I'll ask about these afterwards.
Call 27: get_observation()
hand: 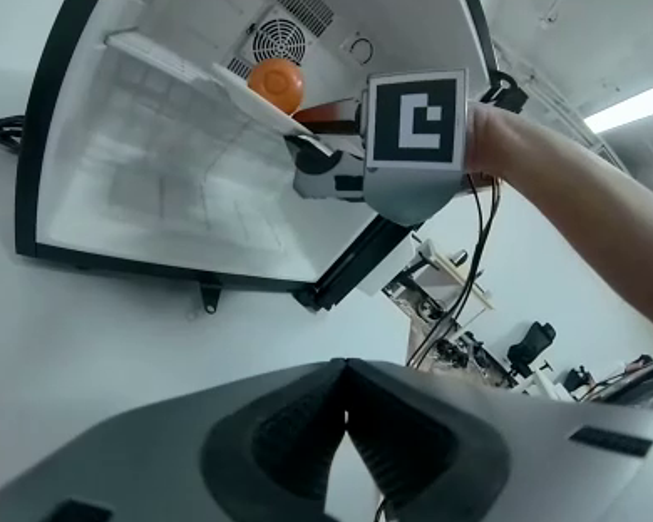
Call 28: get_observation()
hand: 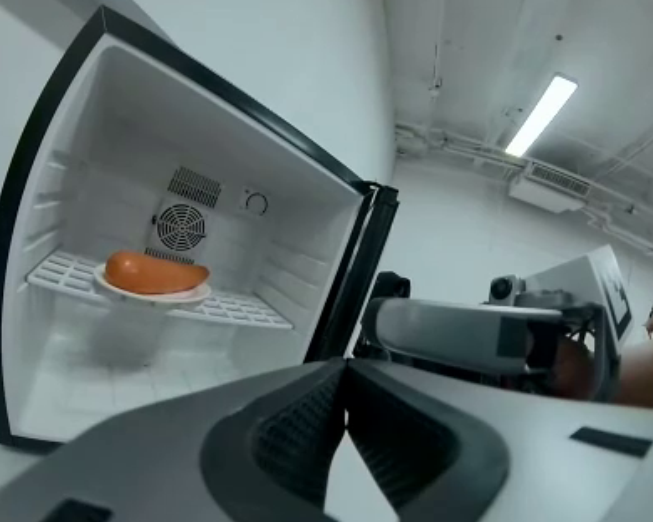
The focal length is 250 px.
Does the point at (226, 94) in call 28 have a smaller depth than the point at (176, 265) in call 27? yep
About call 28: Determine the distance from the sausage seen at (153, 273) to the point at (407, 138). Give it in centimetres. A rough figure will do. 370 centimeters
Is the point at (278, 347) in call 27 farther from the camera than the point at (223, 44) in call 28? nope
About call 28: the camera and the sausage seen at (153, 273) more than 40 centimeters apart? nope
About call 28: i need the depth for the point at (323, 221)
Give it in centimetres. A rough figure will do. 42 centimeters
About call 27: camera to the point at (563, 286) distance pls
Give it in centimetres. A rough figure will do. 279 centimeters
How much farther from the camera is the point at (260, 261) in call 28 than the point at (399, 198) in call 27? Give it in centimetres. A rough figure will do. 39 centimeters
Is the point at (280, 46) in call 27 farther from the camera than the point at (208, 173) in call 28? nope
